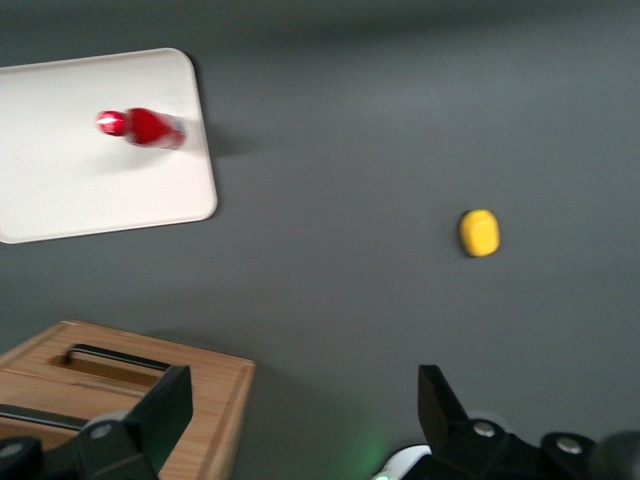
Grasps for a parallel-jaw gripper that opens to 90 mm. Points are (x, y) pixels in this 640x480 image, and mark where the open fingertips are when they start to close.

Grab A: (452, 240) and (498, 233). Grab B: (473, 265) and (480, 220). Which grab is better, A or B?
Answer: A

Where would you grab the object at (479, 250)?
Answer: [[449, 232], [500, 230]]

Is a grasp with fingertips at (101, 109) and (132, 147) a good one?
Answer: Yes

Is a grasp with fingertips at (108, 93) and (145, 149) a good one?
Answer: Yes

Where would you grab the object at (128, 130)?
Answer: [[129, 147], [131, 105]]

